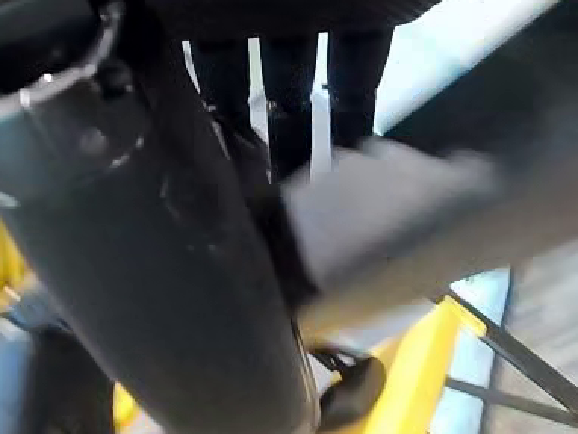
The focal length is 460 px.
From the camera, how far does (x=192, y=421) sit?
0.087 metres

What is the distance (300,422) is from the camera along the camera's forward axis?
0.122 m

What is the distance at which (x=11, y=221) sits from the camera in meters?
0.060

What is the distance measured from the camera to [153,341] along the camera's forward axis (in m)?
0.073

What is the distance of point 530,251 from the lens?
0.368ft

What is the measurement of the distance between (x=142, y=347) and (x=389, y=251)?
0.048 meters

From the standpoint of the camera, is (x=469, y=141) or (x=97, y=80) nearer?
(x=97, y=80)

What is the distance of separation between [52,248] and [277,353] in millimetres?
45

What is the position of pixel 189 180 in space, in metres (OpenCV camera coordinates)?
(-0.014, -0.005, 0.063)

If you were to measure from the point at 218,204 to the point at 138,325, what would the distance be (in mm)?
24

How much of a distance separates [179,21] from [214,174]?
2.4cm

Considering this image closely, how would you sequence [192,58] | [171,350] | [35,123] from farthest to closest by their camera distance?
[192,58] → [171,350] → [35,123]

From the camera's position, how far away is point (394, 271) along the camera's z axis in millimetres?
100

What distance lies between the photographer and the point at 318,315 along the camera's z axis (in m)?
0.098

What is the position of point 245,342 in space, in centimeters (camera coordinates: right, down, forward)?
(-0.8, 2.2, 7.9)

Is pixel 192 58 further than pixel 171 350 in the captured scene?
Yes

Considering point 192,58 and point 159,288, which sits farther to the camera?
point 192,58

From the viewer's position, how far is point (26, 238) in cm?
6.1

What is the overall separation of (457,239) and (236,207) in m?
0.051

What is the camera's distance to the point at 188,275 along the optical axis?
0.068 m

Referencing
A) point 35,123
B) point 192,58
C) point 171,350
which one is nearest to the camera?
point 35,123

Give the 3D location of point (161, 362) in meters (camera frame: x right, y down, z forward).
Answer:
(-0.022, 0.025, 0.076)

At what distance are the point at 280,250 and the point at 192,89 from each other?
41 mm
